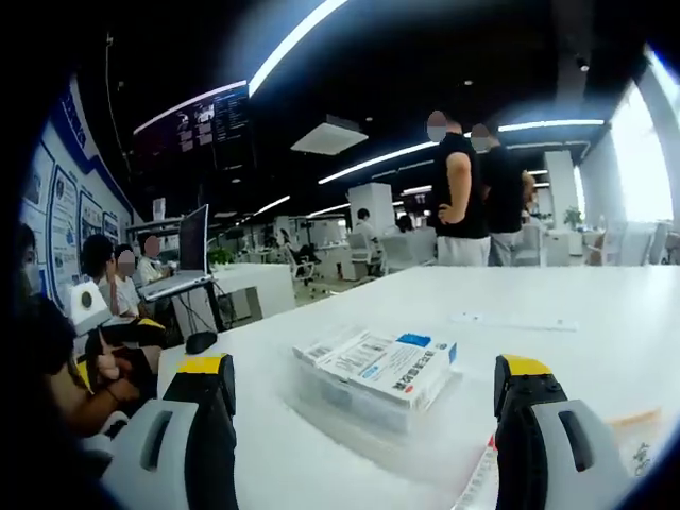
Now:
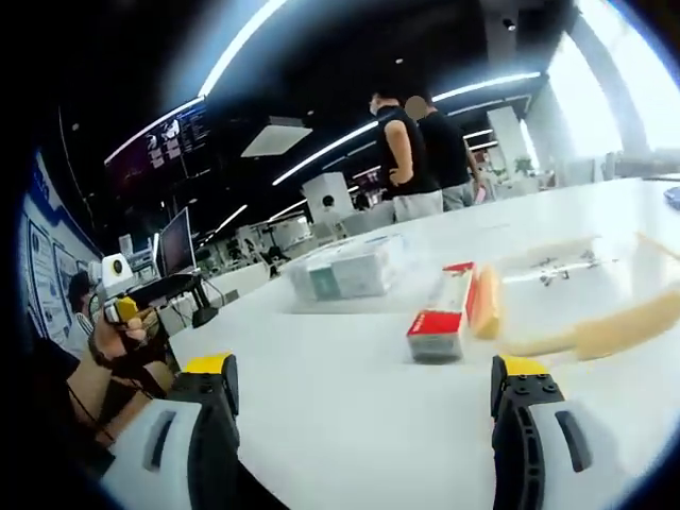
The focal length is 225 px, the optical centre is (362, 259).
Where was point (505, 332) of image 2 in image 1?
out of view
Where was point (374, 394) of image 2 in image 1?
out of view
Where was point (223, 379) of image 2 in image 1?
on the gripper
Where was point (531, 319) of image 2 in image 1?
out of view
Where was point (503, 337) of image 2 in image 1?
out of view
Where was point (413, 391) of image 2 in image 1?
out of view
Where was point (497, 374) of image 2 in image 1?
on the gripper
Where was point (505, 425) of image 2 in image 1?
on the gripper
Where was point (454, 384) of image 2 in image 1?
out of view
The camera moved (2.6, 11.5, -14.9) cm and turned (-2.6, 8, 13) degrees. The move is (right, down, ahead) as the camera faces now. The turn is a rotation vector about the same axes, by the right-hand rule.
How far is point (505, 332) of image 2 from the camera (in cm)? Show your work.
Match in image 1: out of view, so can't triangulate
Estimated depth ≈ 13.3 cm
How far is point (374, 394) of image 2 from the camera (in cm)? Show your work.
Match in image 1: out of view, so can't triangulate
Estimated depth ≈ 14.6 cm
